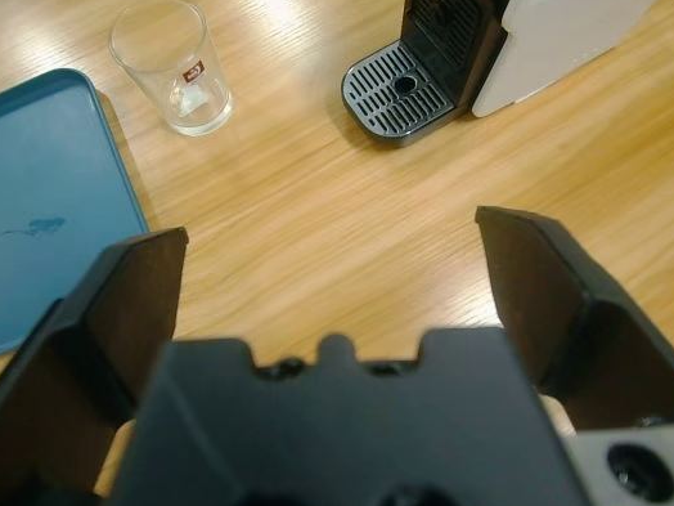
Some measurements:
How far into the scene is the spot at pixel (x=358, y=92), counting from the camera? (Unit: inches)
13in
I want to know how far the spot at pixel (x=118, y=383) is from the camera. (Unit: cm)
8cm
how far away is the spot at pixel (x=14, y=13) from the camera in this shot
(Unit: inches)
15in
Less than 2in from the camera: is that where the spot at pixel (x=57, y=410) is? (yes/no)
no
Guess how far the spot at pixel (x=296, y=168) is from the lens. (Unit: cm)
34cm
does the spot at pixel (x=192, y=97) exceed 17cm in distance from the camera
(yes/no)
yes
